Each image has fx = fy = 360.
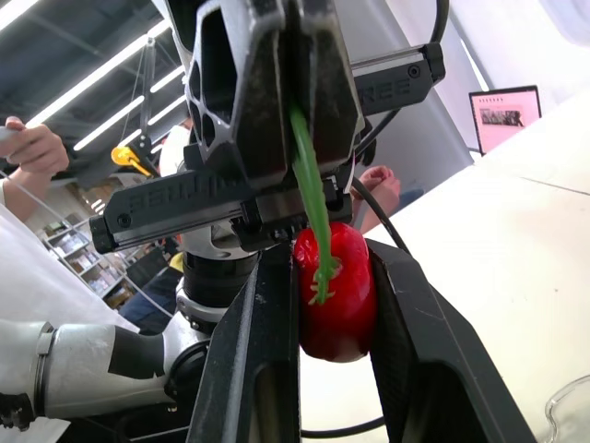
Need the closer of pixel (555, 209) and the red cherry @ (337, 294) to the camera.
the red cherry @ (337, 294)

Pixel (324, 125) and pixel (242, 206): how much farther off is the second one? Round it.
about 4 centimetres

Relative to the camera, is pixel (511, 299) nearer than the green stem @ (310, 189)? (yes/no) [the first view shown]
no

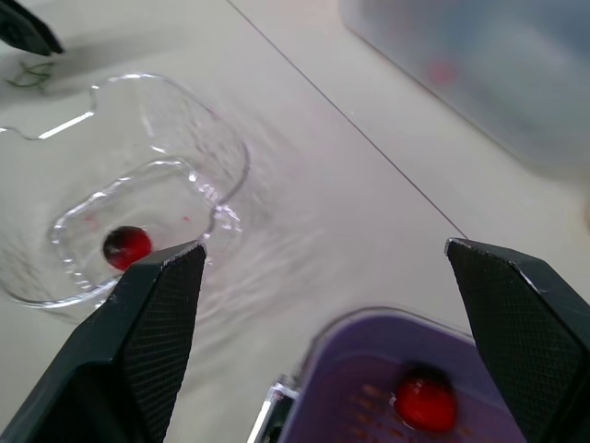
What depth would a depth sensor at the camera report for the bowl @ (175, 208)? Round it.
about 29 centimetres

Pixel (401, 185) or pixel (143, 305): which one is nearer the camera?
pixel (143, 305)

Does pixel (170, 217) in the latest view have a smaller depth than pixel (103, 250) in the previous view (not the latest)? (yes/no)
no

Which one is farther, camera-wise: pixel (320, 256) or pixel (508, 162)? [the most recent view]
pixel (508, 162)

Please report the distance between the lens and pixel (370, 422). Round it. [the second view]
about 19 centimetres

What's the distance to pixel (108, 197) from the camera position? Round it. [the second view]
about 29 centimetres

